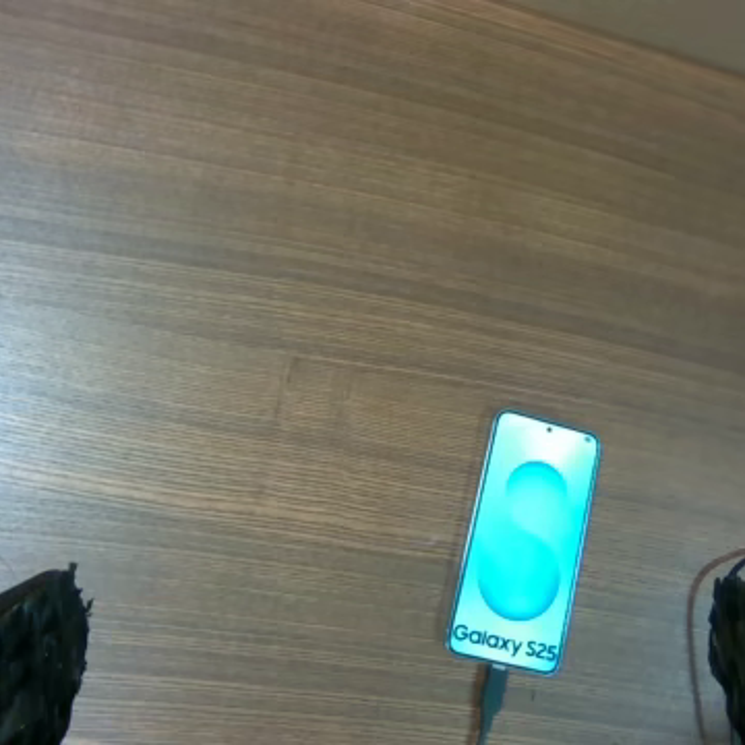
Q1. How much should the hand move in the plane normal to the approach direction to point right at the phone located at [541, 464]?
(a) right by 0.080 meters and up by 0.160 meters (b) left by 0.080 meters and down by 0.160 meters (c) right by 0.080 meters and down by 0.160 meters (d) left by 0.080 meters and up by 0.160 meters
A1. c

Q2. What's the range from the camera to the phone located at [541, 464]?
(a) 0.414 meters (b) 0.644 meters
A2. a

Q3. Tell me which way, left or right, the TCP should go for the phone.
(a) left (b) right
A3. b

